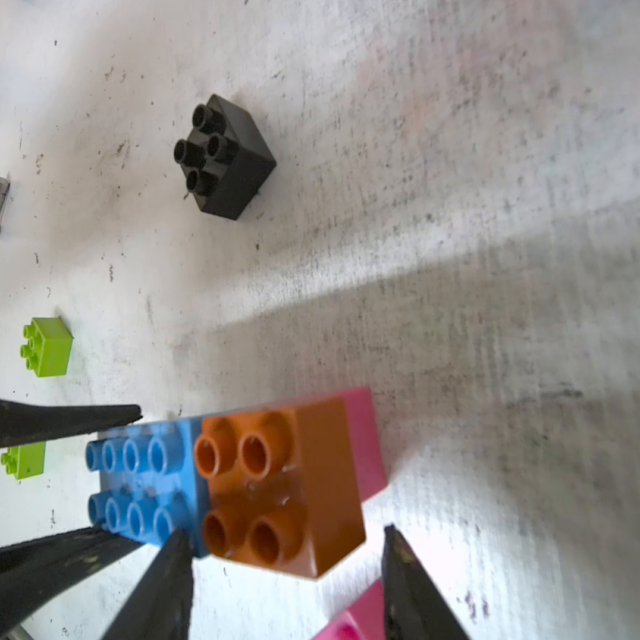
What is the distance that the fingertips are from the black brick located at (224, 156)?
Around 5.1 in.

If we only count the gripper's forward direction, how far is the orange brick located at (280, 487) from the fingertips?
Around 0.2 in.

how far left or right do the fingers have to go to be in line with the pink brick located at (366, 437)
Right 0.9 in.

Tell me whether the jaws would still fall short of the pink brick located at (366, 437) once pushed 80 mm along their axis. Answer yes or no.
No.

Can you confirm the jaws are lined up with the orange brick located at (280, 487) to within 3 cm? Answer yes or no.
Yes.

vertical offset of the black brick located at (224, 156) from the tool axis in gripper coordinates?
Up 2.9 in.

